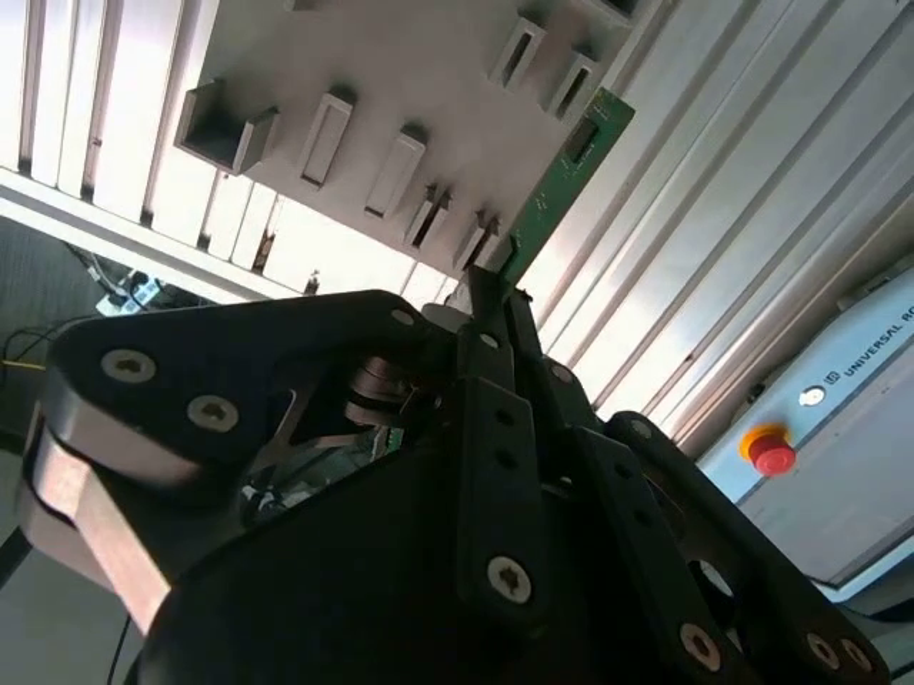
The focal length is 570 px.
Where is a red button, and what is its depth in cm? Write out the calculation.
Pixel: (773, 457)
Endpoints: (758, 438), (786, 473)
Size in the image = √((786 − 758)² + (473 − 438)²) = 45 px
Actual size ≈ 3.2 cm
Depth = focal length × actual size ÷ size in the image = 570 × 3.2 ÷ 45 = 40.5 cm
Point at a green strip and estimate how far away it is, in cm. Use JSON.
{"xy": [607, 114], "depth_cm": 14.9}
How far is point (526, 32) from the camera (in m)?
0.29
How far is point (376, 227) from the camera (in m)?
0.37
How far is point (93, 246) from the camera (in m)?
0.39
